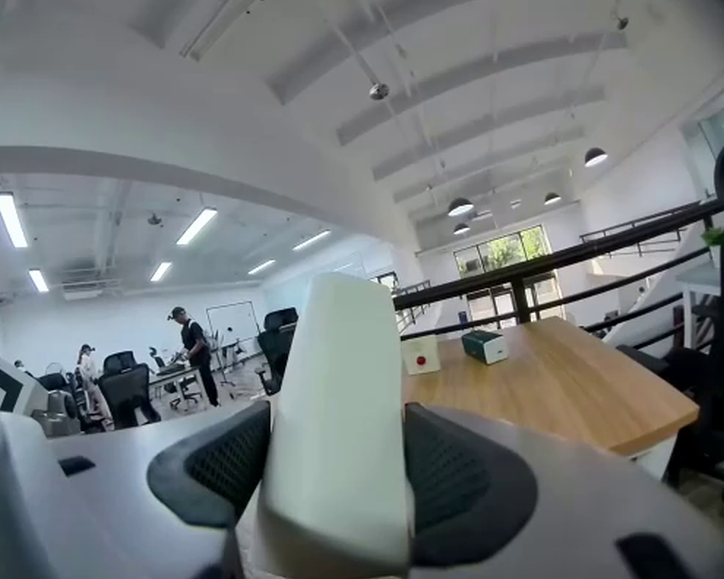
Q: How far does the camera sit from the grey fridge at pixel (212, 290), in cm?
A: I can't answer that: there isn't a grey fridge in the photo.
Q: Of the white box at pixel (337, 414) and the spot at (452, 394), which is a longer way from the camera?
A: The spot at (452, 394) sits farther back.
